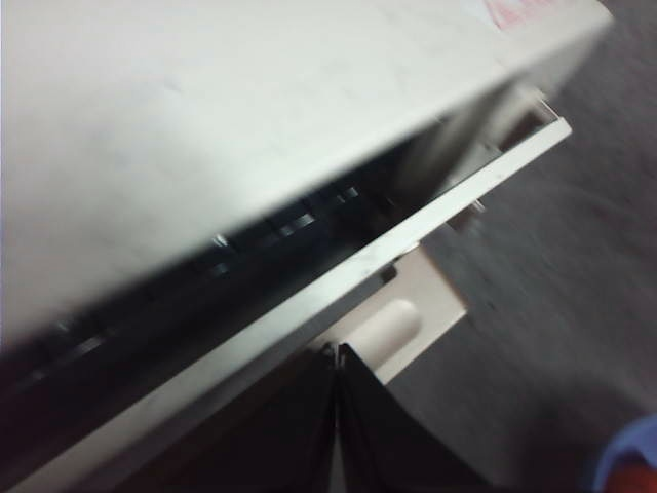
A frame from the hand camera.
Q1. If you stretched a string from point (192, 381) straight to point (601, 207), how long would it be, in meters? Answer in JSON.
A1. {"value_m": 0.413}

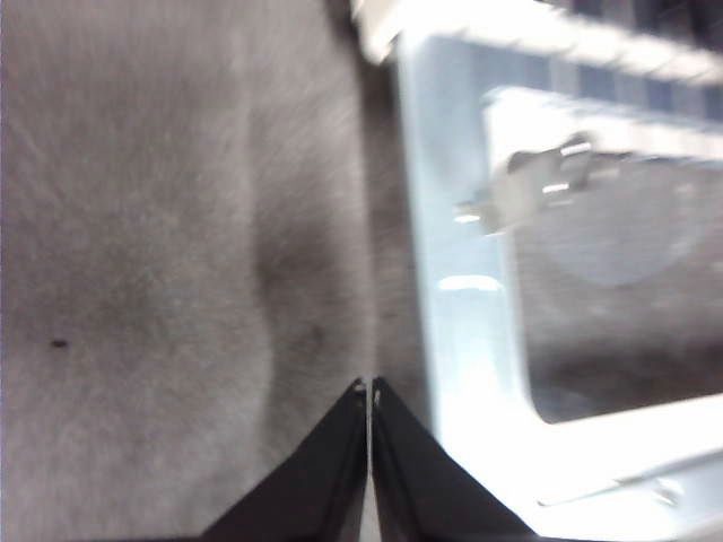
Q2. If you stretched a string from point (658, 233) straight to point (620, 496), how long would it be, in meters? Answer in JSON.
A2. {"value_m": 0.135}

